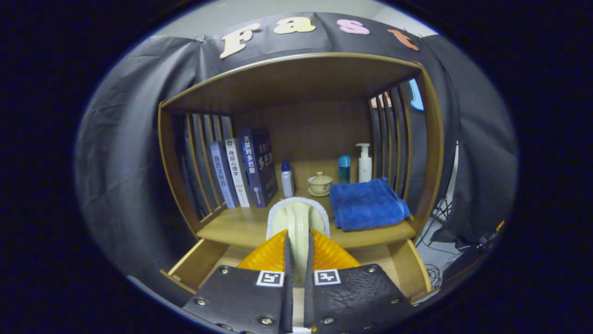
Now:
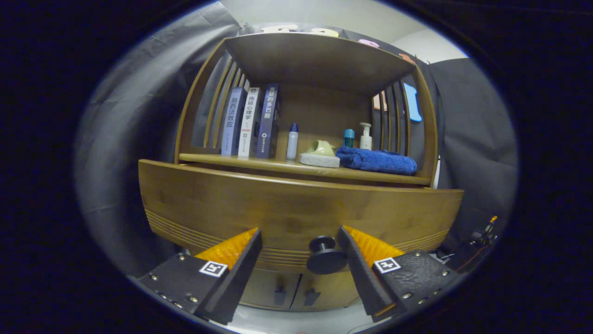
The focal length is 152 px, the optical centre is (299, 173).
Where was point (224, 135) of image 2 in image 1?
[223, 193]
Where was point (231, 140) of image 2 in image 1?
[230, 196]
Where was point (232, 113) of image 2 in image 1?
[221, 172]
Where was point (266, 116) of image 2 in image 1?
[250, 171]
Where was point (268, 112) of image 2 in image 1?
[252, 167]
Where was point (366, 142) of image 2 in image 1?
[364, 166]
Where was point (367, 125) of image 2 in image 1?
[364, 146]
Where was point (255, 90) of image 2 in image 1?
[231, 142]
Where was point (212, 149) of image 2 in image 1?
[218, 209]
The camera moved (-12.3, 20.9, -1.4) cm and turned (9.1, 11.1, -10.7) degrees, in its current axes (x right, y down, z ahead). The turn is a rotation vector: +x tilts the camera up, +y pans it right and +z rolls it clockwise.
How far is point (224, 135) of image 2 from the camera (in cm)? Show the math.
Same point in image 1: (223, 193)
Lens distortion: too large to triangulate
Estimated depth ≈ 39.1 cm
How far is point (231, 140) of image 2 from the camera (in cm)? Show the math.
Same point in image 1: (230, 196)
Lens distortion: too large to triangulate
Estimated depth ≈ 39.4 cm
